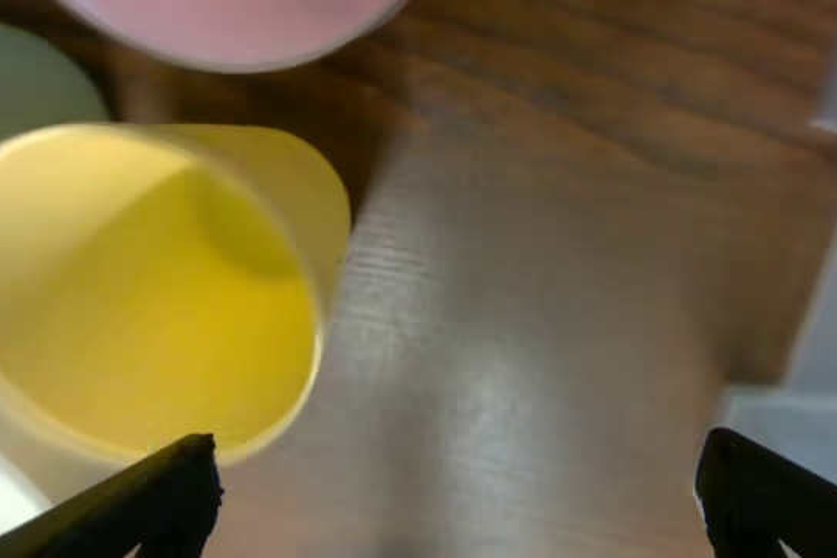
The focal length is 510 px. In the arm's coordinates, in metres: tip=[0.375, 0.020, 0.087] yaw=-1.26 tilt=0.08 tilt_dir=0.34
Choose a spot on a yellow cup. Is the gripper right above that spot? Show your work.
Yellow cup: at (151, 239)
Going straight down, the gripper lands at: (446, 274)
Gap right in the picture ≈ -0.086 m
Gap up in the picture ≈ 0.023 m
Picture right, in the arm's axes = (cos(yaw), sin(yaw)) = (cos(-1.26), sin(-1.26)) = (0.306, -0.952)
Picture up, in the arm's axes = (-sin(yaw), cos(yaw)) = (0.952, 0.306)
Move = gap right · picture right + gap up · picture up = -0.086 · (0.306, -0.952) + 0.023 · (0.952, 0.306) = (-0.004, 0.089) m
Target = tip + move = (0.375, 0.020) + (-0.004, 0.089) = (0.371, 0.109) m
Length of the move = √((-0.004)² + 0.089²) = 0.089 m
Lined up (within 0.02 m)? 0.089 ≥ 0.02, so no
